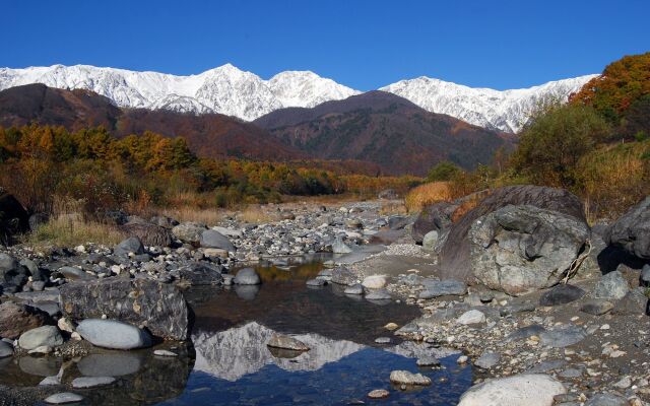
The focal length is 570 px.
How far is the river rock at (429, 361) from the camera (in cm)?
651.6
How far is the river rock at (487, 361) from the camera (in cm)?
637.1
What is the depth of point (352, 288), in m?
10.633
